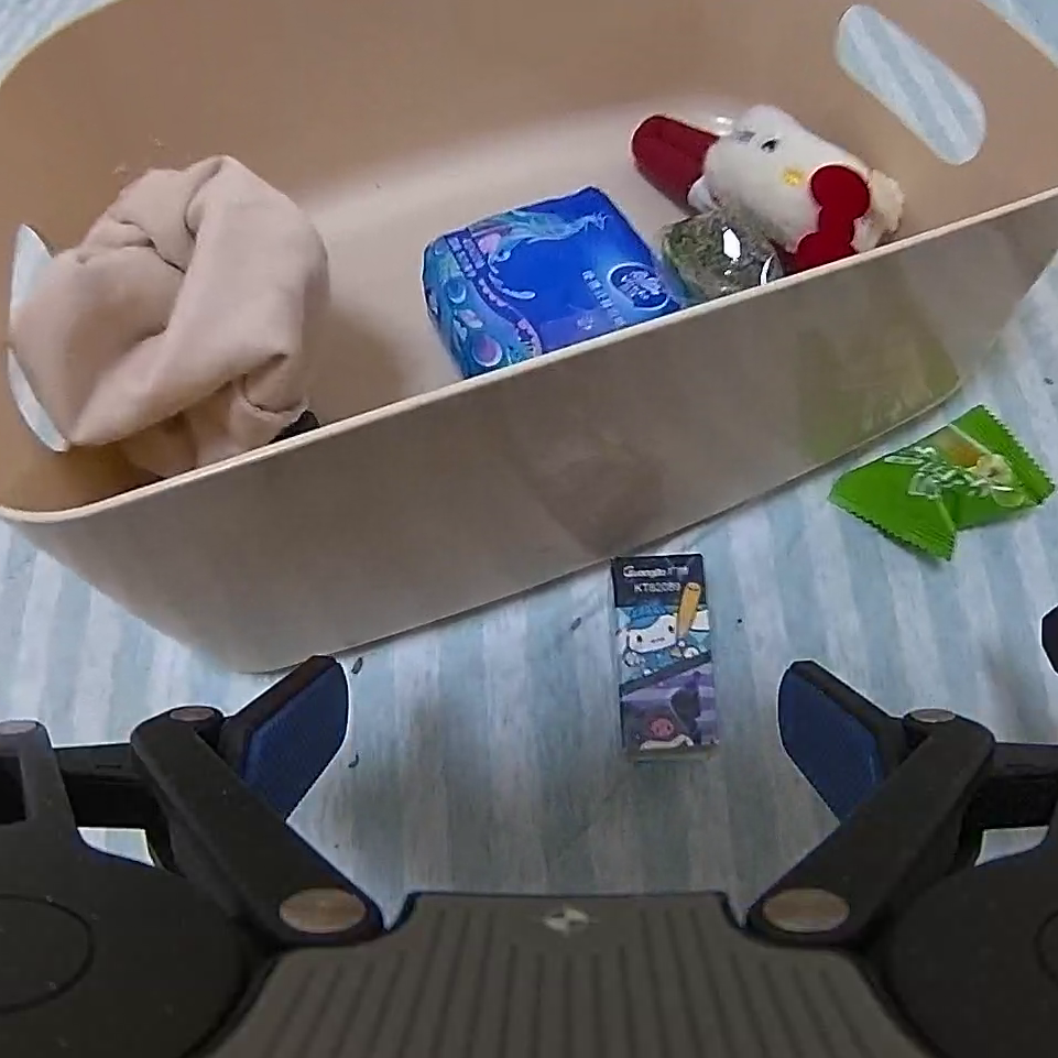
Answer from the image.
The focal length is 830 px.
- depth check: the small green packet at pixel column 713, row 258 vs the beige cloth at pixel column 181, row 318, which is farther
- the small green packet
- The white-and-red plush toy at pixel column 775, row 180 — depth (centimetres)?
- 26.3 centimetres
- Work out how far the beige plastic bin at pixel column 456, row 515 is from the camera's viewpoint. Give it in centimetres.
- 16.3 centimetres
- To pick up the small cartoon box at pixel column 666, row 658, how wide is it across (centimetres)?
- 2.4 centimetres
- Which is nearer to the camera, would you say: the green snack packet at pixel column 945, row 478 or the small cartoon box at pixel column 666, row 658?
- the small cartoon box
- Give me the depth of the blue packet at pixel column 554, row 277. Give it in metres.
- 0.244 metres
